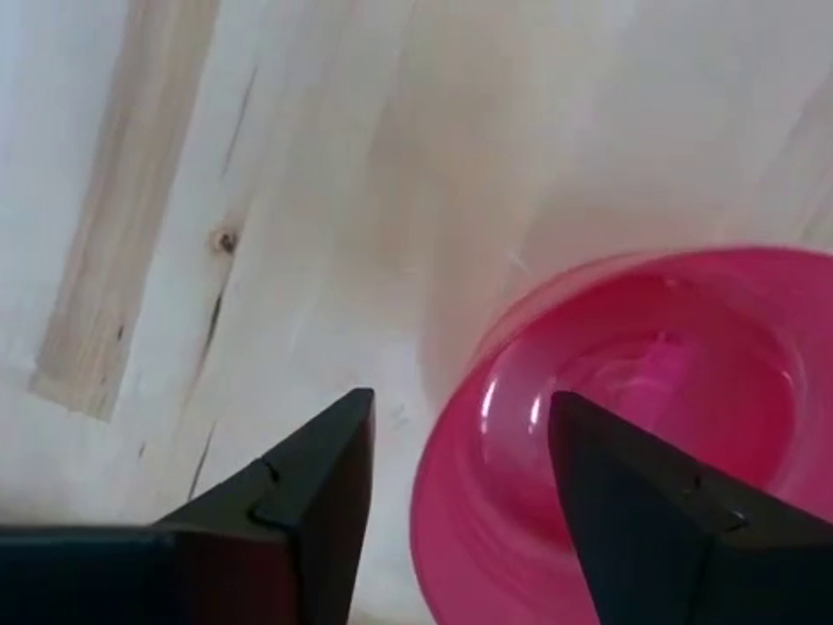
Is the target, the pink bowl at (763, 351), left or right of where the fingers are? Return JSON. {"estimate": "right"}
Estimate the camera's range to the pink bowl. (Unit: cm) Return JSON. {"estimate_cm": 15.2}
